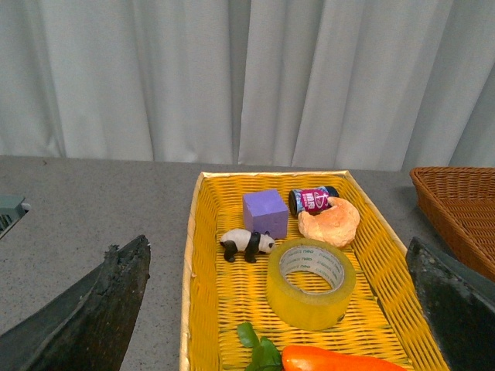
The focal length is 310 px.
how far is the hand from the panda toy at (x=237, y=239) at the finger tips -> The fingertips are 13.5 inches from the panda toy at (x=237, y=239).
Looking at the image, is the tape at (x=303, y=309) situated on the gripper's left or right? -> Going by the photo, right.
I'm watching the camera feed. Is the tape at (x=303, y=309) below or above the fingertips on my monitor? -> In the picture, the tape at (x=303, y=309) is below the fingertips.
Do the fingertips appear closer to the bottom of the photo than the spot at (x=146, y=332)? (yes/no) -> No.
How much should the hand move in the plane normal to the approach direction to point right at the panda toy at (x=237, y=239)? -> Aligning the claw with the panda toy at (x=237, y=239) in the gripper's frame takes 0.9 inches left and 8.4 inches down.
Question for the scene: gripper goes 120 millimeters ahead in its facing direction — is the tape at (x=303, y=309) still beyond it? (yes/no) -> yes
